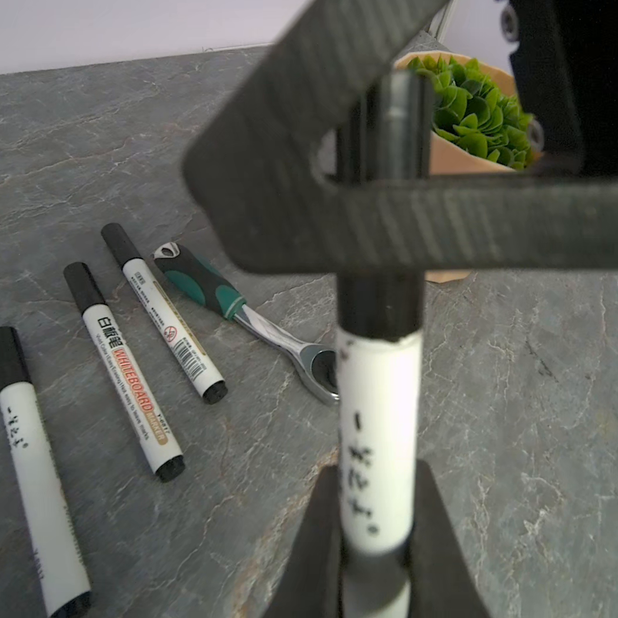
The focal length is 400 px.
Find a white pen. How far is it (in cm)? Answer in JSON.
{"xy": [151, 427], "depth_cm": 20.0}
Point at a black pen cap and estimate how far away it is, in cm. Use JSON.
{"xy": [80, 280], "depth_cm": 23.8}
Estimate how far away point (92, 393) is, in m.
0.21
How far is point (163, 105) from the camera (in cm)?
37.4
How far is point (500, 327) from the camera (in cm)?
31.7
